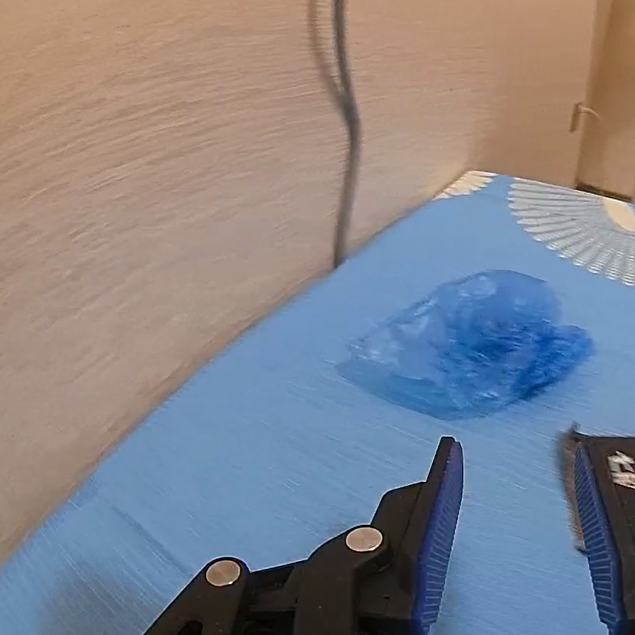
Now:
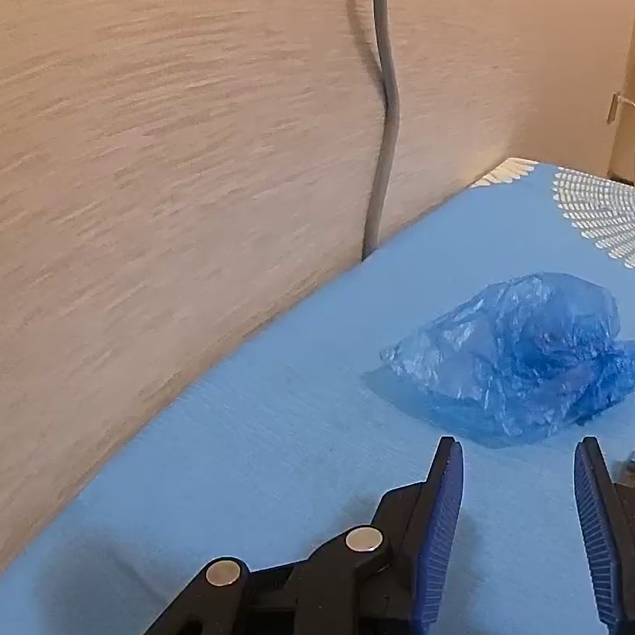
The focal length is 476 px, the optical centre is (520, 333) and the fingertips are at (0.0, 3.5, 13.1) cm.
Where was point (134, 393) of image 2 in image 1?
[134, 389]
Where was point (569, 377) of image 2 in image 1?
[512, 358]
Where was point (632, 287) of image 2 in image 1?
[578, 282]
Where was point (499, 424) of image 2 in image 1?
[452, 399]
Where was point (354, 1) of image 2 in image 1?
[317, 41]
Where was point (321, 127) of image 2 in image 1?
[290, 153]
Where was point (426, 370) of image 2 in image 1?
[388, 358]
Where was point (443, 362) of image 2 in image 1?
[403, 350]
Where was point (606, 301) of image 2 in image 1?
[547, 292]
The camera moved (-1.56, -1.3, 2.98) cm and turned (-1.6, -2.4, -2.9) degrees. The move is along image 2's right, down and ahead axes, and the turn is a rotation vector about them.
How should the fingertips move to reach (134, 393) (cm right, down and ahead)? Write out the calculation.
Same point in image 1: (134, 389)
Lens distortion: too large to triangulate
Depth by eye ~ 14.6 cm
Right of the camera ~ -15.9 cm
Down from the camera ~ 2.5 cm
Offset = (right, down, depth) - fingertips = (-15.9, 2.5, 14.6) - (0.0, 3.5, 13.1) = (-15.9, -1.0, 1.5) cm
If I closed now, would that point be between the fingertips? no
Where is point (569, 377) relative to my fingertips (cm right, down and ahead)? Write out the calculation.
Same point in image 1: (512, 358)
Lens distortion: small
With the camera's turn undone = (512, 358) rotated by (1.6, 2.4, 2.9) degrees = (531, 345)
Shift in x = 531 - 569 = -38 px
Pixels from centre = 531 - 520 = 11 px
Depth = (focal length * move right - pixels from centre * move ahead) / shift = (476 * (-1.56) - 11 * 2.98) / (-38) = (-742.56 - 32.78) / (-38) = -775.34 / (-38) = 20.4 cm
Right of the camera = (x - centre x) * depth / focal length = (569 - 520) * 20.4 / 476 = 2.1 cm
Down from the camera = (y - centre y) * depth / focal length = (377 - 333) * 20.4 / 476 = 1.9 cm
Offset = (right, down, depth) - fingertips = (2.1, 1.9, 20.4) - (0.0, 3.5, 13.1) = (2.1, -1.6, 7.3) cm
If I closed now, would that point be between the fingertips? no
